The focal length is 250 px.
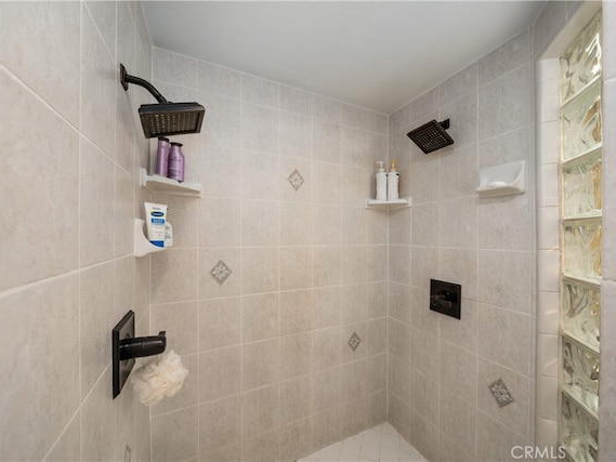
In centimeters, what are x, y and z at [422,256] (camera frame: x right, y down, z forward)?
(71, 16, 153)

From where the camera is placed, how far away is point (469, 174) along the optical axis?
4.14 feet

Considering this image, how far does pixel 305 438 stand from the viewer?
1.54 metres

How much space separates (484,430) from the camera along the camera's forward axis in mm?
1162

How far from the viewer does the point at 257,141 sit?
143cm

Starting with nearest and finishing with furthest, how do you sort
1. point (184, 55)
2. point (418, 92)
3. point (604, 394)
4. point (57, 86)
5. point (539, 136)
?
1. point (604, 394)
2. point (57, 86)
3. point (539, 136)
4. point (184, 55)
5. point (418, 92)

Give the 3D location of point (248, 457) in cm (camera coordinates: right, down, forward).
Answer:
(-32, 123, 140)

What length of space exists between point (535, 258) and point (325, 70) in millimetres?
1336

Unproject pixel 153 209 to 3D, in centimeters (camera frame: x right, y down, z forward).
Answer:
(-53, -8, 91)

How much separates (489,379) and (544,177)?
3.07 ft

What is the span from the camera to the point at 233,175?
54.3 inches

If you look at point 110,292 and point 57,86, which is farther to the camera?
point 110,292

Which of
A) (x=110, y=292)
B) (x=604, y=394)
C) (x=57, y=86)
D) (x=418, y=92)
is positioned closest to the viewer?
(x=604, y=394)

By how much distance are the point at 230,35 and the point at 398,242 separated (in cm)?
147

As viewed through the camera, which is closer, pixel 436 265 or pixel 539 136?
pixel 539 136

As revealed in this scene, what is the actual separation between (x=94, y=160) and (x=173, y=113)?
34cm

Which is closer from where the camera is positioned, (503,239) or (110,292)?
(110,292)

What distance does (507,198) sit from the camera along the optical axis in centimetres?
108

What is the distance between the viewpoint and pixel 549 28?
89 cm

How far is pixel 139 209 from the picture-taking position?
3.23 ft

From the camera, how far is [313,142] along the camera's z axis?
1.58 m

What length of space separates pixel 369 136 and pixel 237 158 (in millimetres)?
927

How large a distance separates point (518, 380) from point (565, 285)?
0.46 metres
